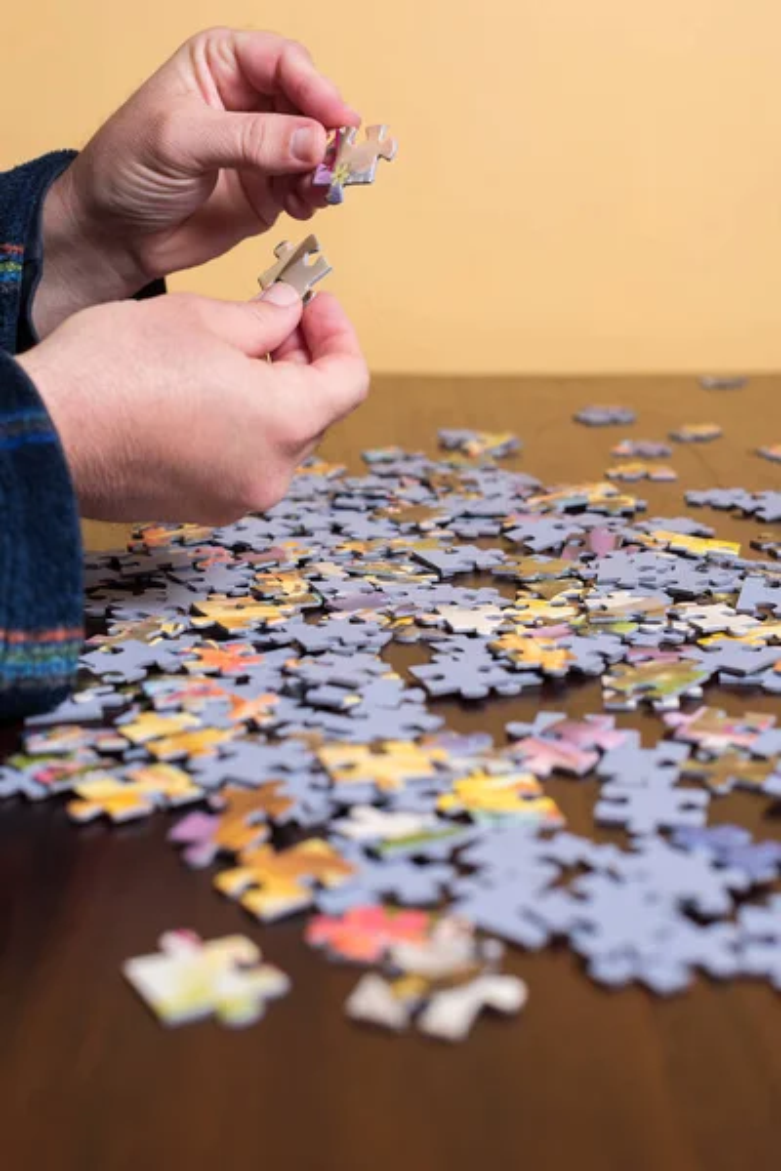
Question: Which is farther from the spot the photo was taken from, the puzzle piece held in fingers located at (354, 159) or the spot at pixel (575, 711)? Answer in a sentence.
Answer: When the puzzle piece held in fingers located at (354, 159) and the spot at pixel (575, 711) are compared by camera distance, the farther is the puzzle piece held in fingers located at (354, 159).

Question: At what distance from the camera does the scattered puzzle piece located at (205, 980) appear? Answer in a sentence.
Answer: In this image, the depth of the scattered puzzle piece located at (205, 980) is roughly 32.2 centimetres.

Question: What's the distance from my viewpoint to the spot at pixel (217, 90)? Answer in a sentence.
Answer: The estimated depth of the spot at pixel (217, 90) from the camera is 49.9 centimetres.

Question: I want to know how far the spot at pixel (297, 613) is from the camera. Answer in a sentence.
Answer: Looking through the camera, the spot at pixel (297, 613) is about 43.9 centimetres away.

